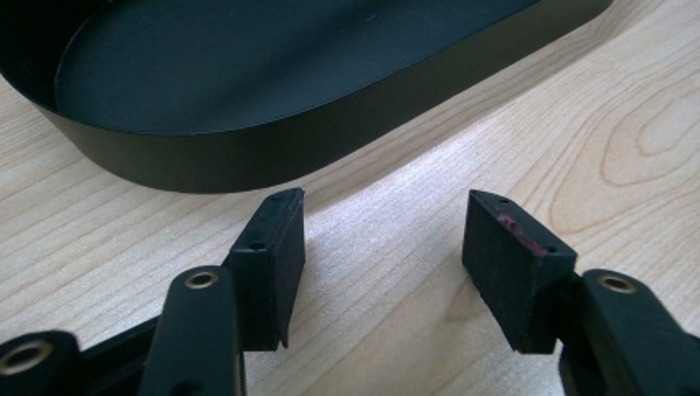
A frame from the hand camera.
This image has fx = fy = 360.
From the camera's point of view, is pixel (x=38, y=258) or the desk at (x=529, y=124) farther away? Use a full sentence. Given the desk at (x=529, y=124) and pixel (x=38, y=258), the farther one from the lens is the desk at (x=529, y=124).
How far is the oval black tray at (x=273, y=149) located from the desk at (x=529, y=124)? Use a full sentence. The desk at (x=529, y=124) lies at a distance from the oval black tray at (x=273, y=149) of about 9.7 cm.
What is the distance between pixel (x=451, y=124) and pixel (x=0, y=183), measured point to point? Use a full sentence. Pixel (x=451, y=124) and pixel (x=0, y=183) sit about 16.0 cm from each other.
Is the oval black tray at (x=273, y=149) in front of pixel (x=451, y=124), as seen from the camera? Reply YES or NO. YES.
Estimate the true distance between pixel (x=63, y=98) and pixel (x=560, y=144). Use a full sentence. Pixel (x=560, y=144) lies at a distance from pixel (x=63, y=98) of about 19.2 cm.
